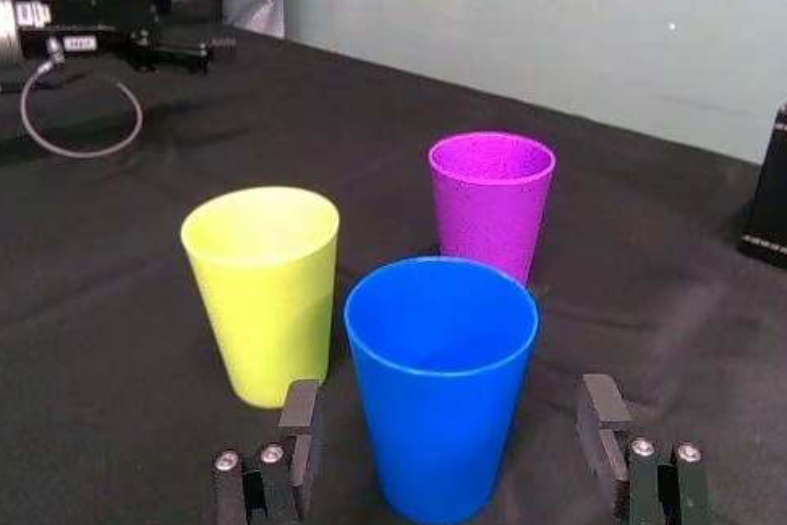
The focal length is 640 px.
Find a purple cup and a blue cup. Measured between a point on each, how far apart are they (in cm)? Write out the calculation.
Purple cup: pixel (478, 217), depth ≈ 30.7 cm
Blue cup: pixel (442, 329), depth ≈ 24.7 cm
Gap in the image plane ≈ 4.6 cm
Depth gap = 30.7 - 24.7 = 6.0 cm
Distance = √(gap in the image plane² + depth gap²) = √(4.6² + 6.0²) = 7.6 cm
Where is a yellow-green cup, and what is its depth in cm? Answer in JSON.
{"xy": [259, 245], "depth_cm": 29.1}
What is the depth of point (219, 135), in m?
0.566
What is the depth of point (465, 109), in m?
0.630
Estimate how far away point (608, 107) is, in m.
0.871
